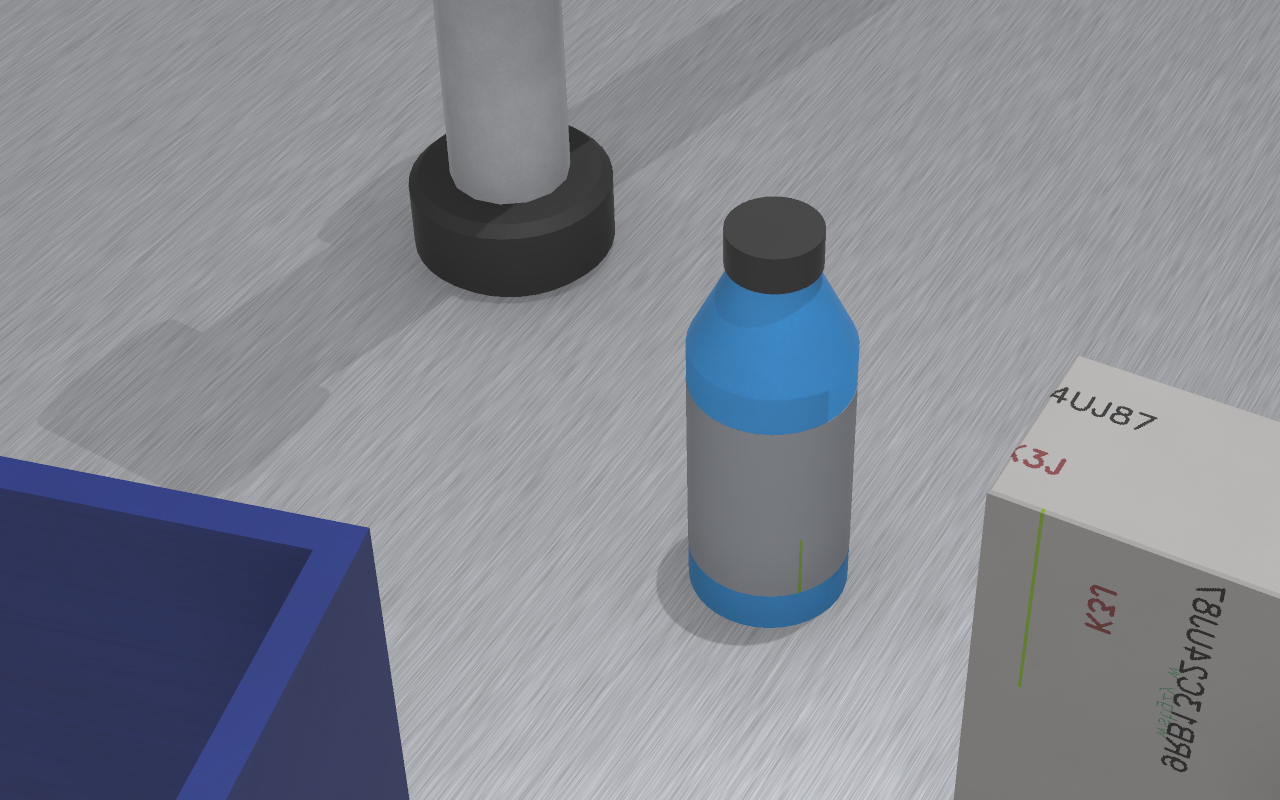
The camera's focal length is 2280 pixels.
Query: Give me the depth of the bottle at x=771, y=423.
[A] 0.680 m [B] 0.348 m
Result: A
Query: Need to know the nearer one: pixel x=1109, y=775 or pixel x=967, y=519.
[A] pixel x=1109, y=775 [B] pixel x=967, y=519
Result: A
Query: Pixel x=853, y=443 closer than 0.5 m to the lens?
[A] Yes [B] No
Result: B
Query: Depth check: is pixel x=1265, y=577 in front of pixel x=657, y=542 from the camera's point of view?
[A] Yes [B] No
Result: A
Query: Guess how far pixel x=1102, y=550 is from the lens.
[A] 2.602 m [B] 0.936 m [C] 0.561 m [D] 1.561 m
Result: C
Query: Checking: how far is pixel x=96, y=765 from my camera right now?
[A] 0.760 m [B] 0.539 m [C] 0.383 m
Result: B
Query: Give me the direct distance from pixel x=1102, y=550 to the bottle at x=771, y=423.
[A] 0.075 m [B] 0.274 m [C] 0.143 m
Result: C
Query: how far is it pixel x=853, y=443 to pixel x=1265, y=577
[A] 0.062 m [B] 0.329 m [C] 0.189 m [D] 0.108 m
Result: C
